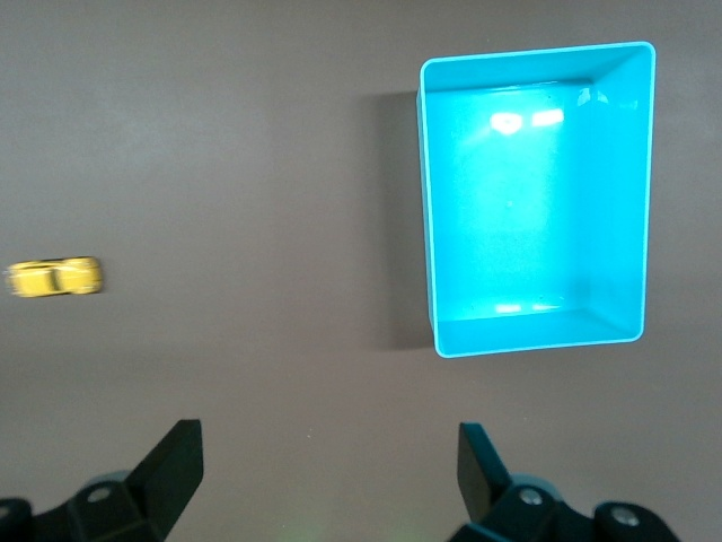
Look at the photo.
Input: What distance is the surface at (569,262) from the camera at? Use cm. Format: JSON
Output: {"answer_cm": 58.2}
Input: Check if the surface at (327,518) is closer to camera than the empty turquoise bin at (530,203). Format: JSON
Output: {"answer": false}
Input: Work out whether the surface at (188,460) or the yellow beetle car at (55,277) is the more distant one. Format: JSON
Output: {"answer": "yellow beetle car at (55,277)"}
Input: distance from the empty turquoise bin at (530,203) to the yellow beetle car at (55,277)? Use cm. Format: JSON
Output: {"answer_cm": 62.7}
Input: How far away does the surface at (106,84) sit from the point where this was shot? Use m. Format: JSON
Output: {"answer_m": 0.530}
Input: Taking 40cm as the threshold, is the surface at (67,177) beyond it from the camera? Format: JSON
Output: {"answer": true}
